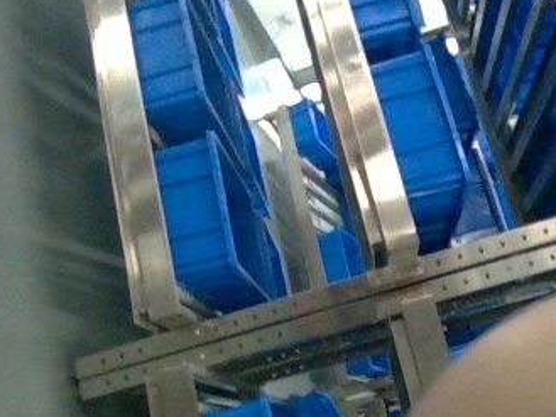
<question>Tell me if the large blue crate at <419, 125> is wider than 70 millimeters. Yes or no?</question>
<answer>yes</answer>
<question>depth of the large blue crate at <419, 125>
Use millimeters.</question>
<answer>1468</answer>
